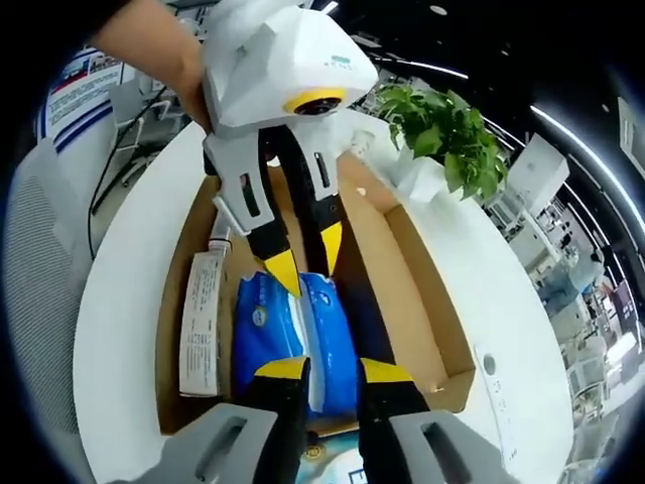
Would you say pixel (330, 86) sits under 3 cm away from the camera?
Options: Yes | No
No
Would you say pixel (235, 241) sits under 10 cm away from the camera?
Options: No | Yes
No
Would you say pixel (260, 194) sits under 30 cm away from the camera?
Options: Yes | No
Yes
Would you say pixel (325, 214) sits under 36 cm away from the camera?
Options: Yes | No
Yes
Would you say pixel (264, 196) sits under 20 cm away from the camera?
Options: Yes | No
Yes
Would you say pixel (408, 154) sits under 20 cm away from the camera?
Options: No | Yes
No
